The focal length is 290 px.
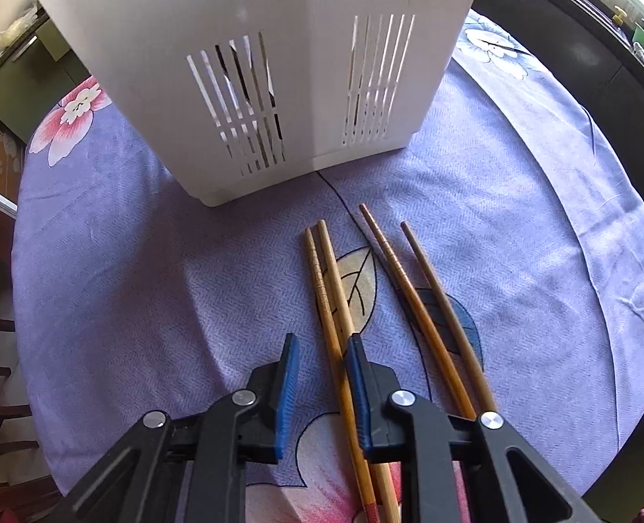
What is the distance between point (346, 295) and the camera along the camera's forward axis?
0.462ft

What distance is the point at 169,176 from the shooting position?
0.161 meters

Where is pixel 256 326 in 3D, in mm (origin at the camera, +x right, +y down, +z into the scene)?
(-32, 31, 137)

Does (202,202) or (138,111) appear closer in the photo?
(138,111)

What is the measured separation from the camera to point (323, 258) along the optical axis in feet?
0.481

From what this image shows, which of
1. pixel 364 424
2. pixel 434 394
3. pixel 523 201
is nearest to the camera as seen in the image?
pixel 364 424

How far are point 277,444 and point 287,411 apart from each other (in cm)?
1.5

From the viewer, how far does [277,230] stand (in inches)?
5.92

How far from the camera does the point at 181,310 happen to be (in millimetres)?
139

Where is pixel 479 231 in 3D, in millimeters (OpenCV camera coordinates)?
(90, -18, 149)

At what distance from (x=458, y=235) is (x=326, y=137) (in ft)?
0.288

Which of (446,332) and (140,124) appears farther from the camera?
(446,332)

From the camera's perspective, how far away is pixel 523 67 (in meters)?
0.205

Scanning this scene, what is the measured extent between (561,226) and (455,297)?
0.353 feet

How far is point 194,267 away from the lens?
14.5 cm

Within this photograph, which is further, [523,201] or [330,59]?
[523,201]

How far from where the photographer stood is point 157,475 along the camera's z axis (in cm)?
4.7

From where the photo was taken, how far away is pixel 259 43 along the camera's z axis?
7.0cm

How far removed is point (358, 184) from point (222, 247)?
0.081 meters

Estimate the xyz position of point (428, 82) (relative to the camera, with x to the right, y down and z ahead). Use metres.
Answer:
(0.048, -0.083, 0.109)

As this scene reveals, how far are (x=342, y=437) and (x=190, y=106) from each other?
0.154 metres

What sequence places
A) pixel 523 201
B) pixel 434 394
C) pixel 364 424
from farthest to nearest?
pixel 523 201
pixel 434 394
pixel 364 424

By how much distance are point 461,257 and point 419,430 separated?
109mm
